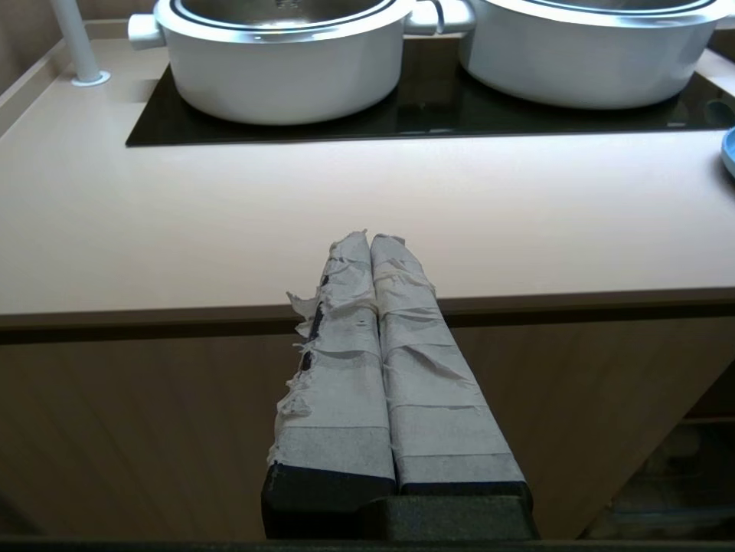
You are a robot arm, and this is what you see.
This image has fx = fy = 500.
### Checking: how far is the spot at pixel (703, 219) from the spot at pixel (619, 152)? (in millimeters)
133

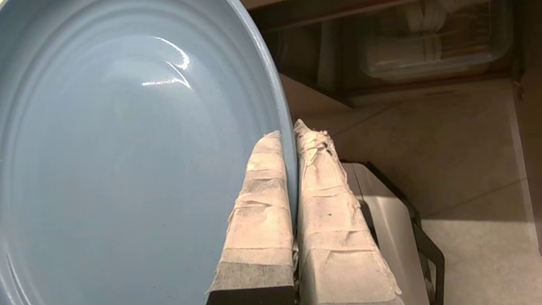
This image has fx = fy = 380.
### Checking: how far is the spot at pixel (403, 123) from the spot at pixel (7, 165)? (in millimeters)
1048

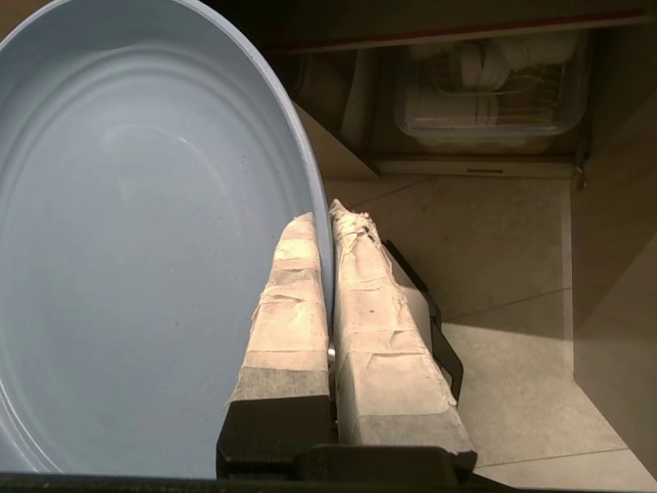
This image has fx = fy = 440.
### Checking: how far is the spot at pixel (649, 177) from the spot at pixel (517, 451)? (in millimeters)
764

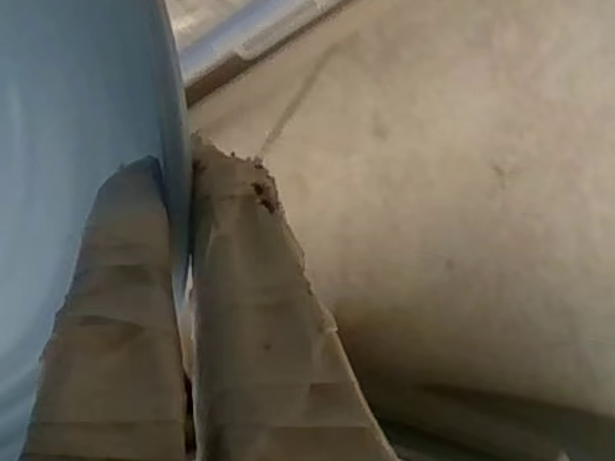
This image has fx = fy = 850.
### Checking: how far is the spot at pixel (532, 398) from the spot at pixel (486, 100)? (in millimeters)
236

